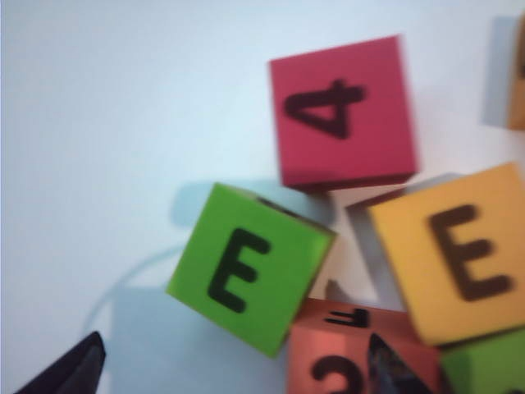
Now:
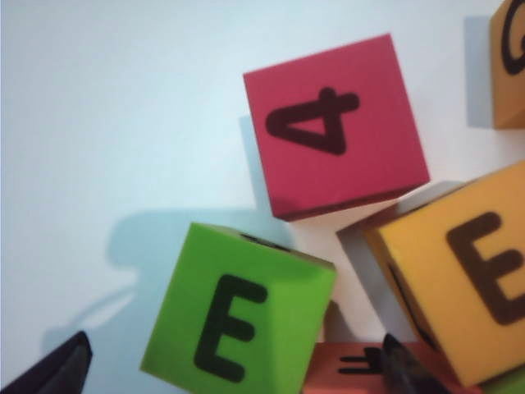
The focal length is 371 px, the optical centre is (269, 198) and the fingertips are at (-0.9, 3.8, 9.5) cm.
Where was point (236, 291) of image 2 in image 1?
[245, 242]
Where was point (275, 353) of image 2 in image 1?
[271, 295]
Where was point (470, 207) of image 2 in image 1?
[453, 197]
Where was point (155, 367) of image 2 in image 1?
[177, 292]
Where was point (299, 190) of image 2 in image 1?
[306, 166]
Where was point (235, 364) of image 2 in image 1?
[239, 299]
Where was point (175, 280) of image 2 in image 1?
[198, 227]
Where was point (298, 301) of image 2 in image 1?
[294, 258]
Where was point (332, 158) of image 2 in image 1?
[337, 142]
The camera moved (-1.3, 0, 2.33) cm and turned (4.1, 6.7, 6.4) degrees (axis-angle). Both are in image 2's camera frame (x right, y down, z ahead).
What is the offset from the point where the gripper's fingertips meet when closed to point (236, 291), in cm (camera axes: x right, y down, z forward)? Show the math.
Same point in image 1: (245, 242)
Lens distortion: small
Corrected for the turn = (245, 242) rotated by (-4.1, -6.7, -6.4) degrees = (207, 275)
Disparity in x = 207 − 236 = -29 px
Pixels from centre = 207 − 269 = -62 px
Depth = (focal length × move right − pixels from centre × move ahead) ÷ disparity = (371 × (-1.3) − (-62) × 2.33) ÷ (-29) = (-482.3 − (-144.46)) ÷ (-29) = -337.84 ÷ (-29) = 11.6 cm
Right of the camera = (x − centre x) × depth ÷ focal length = (236 − 269) × 11.6 ÷ 371 = -1.0 cm
Down from the camera = (y − centre y) × depth ÷ focal length = (291 − 198) × 11.6 ÷ 371 = 2.9 cm
From the fingertips = (right, down, depth) − fingertips = (-1.0, 2.9, 11.6) − (-0.9, 3.8, 9.5) = (-0.1, -0.9, 2.1) cm
If I closed now, would that point be between the fingertips? no
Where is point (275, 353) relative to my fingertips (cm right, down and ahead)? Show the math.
Same point in image 1: (271, 295)
Lens distortion: small
Corrected for the turn = (271, 295) rotated by (-4.1, -6.7, -6.4) degrees = (240, 326)
Disparity in x = 240 − 275 = -35 px
Pixels from centre = 240 − 269 = -29 px
Depth = (focal length × move right − pixels from centre × move ahead) ÷ disparity = (371 × (-1.3) − (-29) × 2.33) ÷ (-35) = (-482.3 − (-67.57)) ÷ (-35) = -414.73 ÷ (-35) = 11.8 cm
Right of the camera = (x − centre x) × depth ÷ focal length = (275 − 269) × 11.8 ÷ 371 = 0.2 cm
Down from the camera = (y − centre y) × depth ÷ focal length = (353 − 198) × 11.8 ÷ 371 = 4.9 cm
From the fingertips = (right, down, depth) − fingertips = (0.2, 4.9, 11.8) − (-0.9, 3.8, 9.5) = (1.1, 1.1, 2.3) cm
If I closed now, would that point be between the fingertips? no
